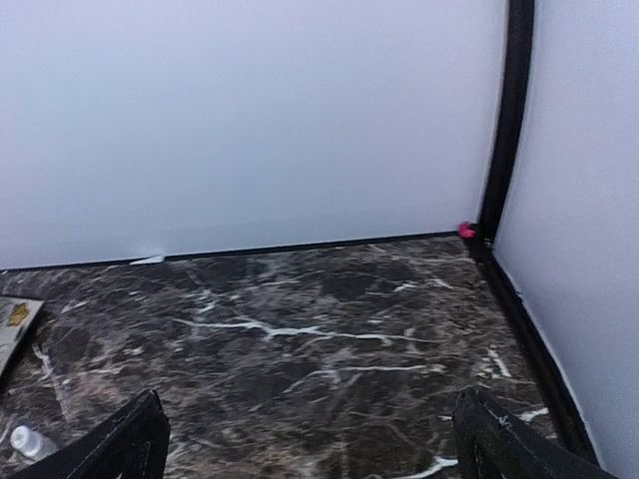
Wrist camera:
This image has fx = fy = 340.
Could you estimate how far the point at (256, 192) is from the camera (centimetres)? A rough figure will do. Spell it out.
forty-eight centimetres
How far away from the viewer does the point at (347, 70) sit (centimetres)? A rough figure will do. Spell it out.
thirty-eight centimetres
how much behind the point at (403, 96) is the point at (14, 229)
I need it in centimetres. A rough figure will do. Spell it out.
nine centimetres
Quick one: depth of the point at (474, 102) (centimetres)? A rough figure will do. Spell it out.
forty-one centimetres
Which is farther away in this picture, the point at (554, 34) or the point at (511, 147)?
the point at (511, 147)
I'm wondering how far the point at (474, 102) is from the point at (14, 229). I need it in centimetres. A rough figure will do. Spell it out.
eighty-two centimetres
